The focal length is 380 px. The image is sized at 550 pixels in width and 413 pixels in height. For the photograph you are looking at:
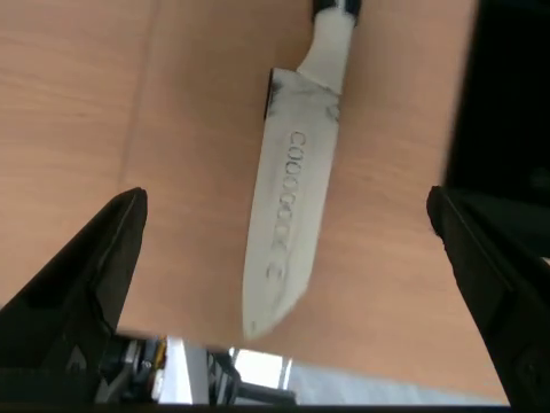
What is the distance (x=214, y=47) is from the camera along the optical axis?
9.38 inches

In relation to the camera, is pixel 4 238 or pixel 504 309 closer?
pixel 504 309

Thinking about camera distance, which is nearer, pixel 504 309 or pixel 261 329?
pixel 504 309

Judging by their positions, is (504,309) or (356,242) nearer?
(504,309)

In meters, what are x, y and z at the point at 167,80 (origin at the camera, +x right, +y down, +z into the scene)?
(-0.068, -0.080, 0.234)

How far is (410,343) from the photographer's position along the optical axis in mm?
243

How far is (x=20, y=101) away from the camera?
0.738 feet

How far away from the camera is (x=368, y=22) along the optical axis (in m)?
0.249

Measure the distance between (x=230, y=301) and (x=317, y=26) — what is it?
177 mm

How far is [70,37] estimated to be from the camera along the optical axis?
9.06 inches

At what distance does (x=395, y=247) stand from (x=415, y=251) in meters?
0.013

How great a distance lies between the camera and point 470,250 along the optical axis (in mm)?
107

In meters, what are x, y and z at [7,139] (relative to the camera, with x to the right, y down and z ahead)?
(-0.165, -0.041, 0.223)

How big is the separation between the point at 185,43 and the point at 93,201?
4.55 inches

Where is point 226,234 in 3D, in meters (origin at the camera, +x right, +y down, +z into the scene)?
(-0.030, 0.017, 0.233)

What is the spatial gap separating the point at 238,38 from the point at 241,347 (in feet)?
0.644

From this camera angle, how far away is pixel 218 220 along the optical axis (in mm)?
233

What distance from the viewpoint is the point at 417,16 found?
0.825ft

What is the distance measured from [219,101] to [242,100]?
0.015 metres

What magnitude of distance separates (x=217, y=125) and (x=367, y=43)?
113 mm

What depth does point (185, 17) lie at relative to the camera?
238 millimetres
